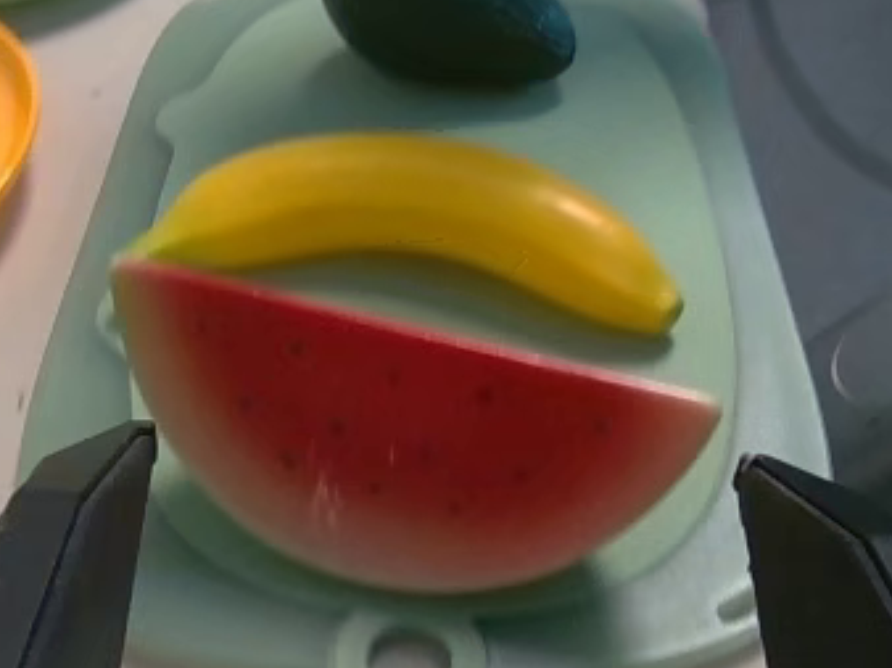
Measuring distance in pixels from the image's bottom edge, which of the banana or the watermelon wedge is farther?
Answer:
The banana
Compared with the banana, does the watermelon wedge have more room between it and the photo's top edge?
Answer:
Yes
